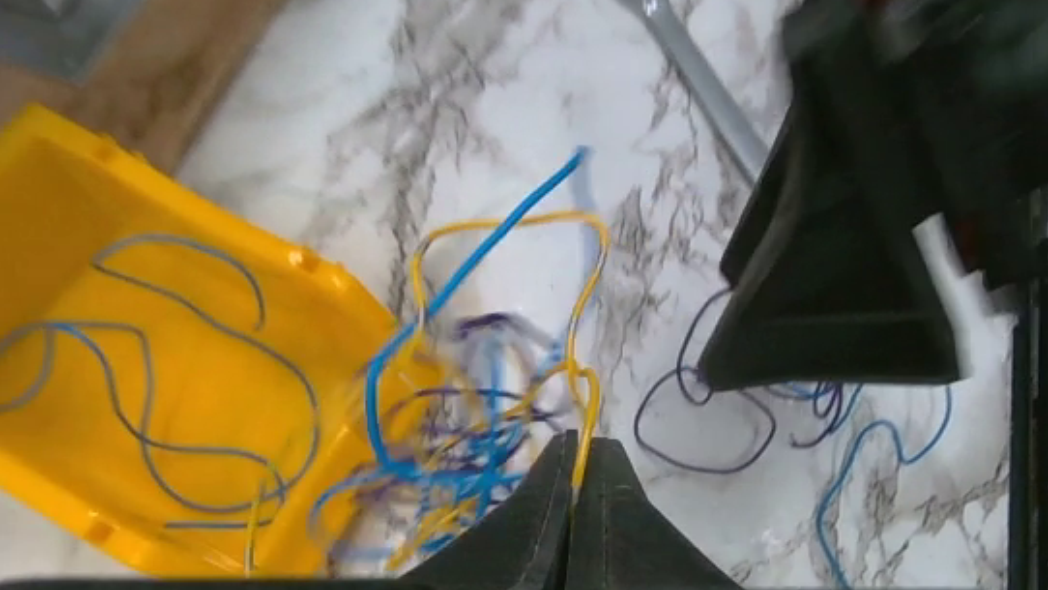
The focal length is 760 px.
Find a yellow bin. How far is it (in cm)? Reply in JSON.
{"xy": [217, 393], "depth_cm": 33.4}
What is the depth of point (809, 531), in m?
0.344
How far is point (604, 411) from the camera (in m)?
0.356
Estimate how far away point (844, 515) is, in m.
0.348
